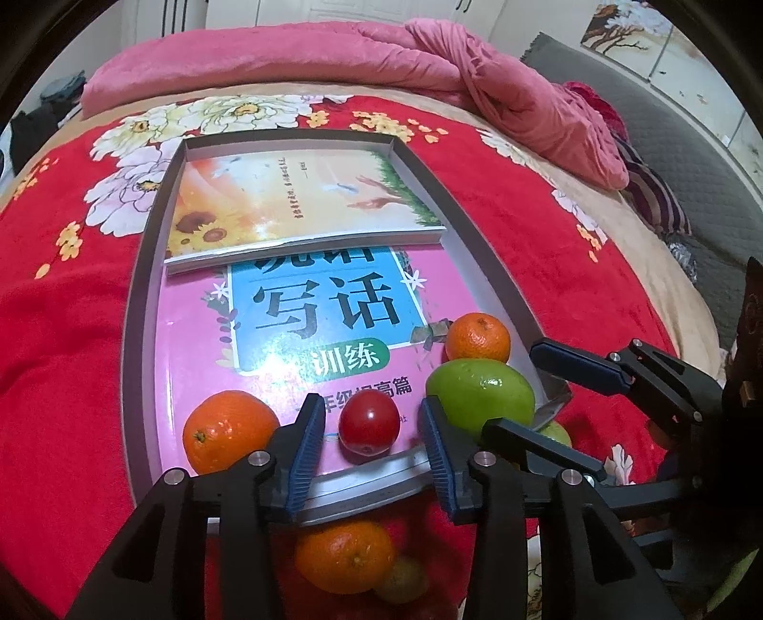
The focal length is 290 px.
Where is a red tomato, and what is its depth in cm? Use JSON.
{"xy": [368, 426], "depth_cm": 11.4}
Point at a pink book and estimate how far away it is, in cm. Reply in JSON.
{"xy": [200, 344], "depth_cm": 13.6}
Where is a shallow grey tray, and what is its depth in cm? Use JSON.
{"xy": [143, 296], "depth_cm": 12.1}
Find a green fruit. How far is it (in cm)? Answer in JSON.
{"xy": [481, 396], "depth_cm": 11.7}
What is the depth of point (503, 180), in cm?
31.3
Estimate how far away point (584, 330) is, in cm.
22.1
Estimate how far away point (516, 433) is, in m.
0.098
